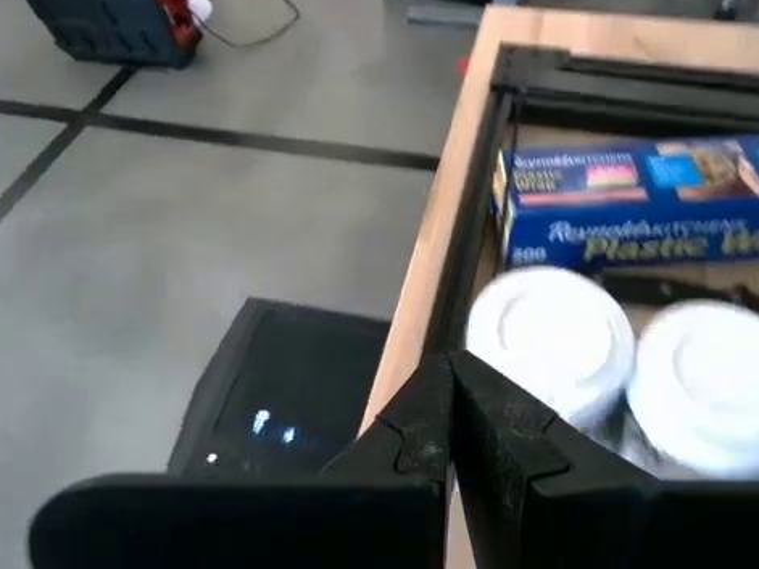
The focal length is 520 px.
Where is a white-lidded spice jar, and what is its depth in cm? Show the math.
Location: (548, 324)
Edges: (488, 284), (624, 384)
Span in the image = √((624 - 488)² + (384 - 284)²) = 169 px
Actual span ≈ 4.3 cm
Depth = focal length · actual span / span in the image = 520 · 4.3 / 169 = 13.2 cm
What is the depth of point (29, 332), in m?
1.29
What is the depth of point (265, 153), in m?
1.63
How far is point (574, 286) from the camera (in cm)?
14.7
